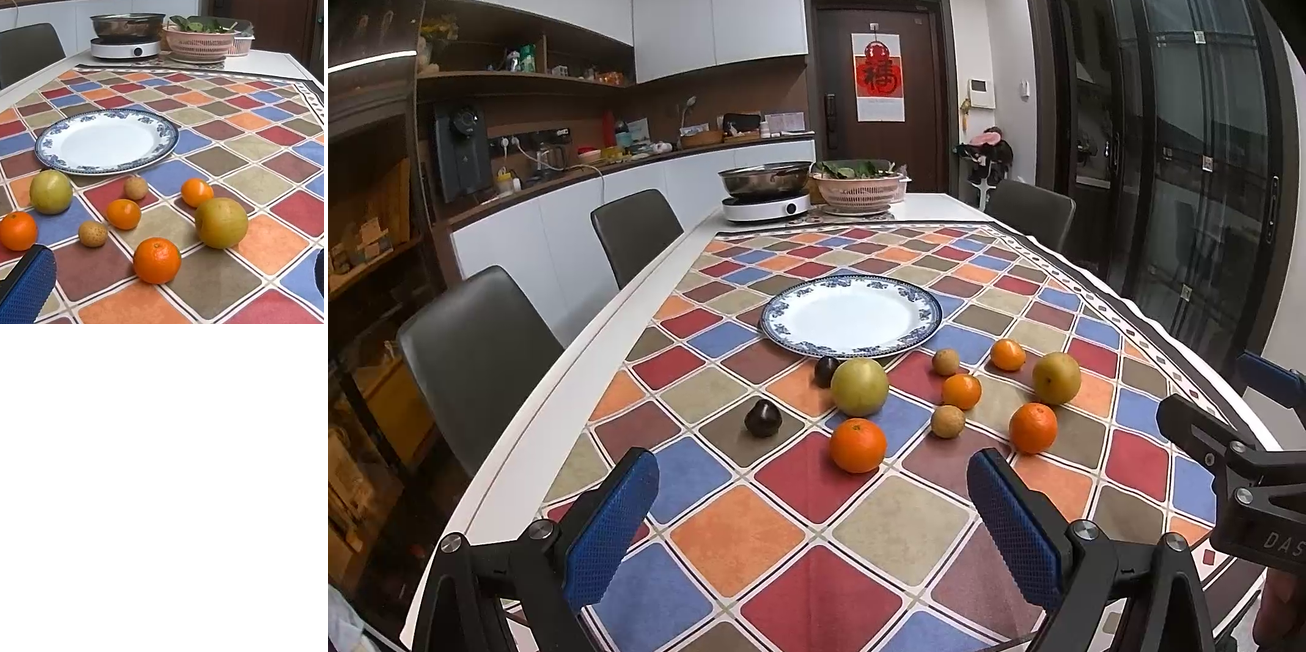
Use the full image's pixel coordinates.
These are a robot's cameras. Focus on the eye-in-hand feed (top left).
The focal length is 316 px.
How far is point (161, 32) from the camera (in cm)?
105.4
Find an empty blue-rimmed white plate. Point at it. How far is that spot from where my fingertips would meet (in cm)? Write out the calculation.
Where the fingertips would meet: at (188, 240), depth ≈ 12.9 cm
Empty blue-rimmed white plate: at (107, 159), depth ≈ 42.5 cm
Ahead = object depth - fingertip depth = 42.5 - 12.9 = 29.6 cm
Right of the fingertips ≈ -11.0 cm
Down from the fingertips ≈ -2.8 cm
Straight-line distance = √(ahead² + right² + down²) = √(29.6² + (-11.0)² + (-2.8)²) = 31.7 cm
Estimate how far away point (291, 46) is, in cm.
244.4
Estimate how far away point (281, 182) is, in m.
0.40
